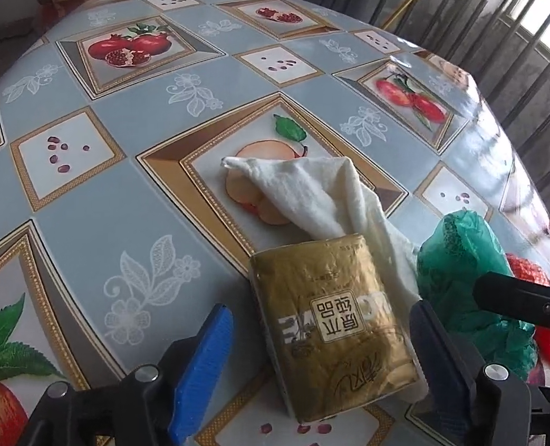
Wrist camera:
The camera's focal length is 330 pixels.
Query: Compute the depth of the white crumpled tissue seen at column 315, row 194 in camera coordinates. In cm, please.
Result: 17 centimetres.
Query: Compute the depth of the spot at column 108, row 78 in camera coordinates. In cm, please.
Result: 22 centimetres.
Query: Compute the depth of the spot at column 186, row 258 in camera coordinates. In cm, please.
Result: 16 centimetres.
Query: Compute the depth of the spot at column 102, row 107 in camera coordinates. In cm, please.
Result: 20 centimetres.
Query: Compute the depth of the fruit-print tablecloth seen at column 115, row 210 in camera coordinates. In cm, please.
Result: 16 centimetres.
Query: Compute the depth of the gold tissue pack seen at column 336, row 331 in camera coordinates. In cm, please.
Result: 12 centimetres.
Query: Tell me the distance from the camera to the spot at column 245, row 177. In cm, please.
Result: 20 centimetres.
Query: How far into the scene is the spot at column 505, row 278, counting from the camera in cm?
Result: 12 centimetres.
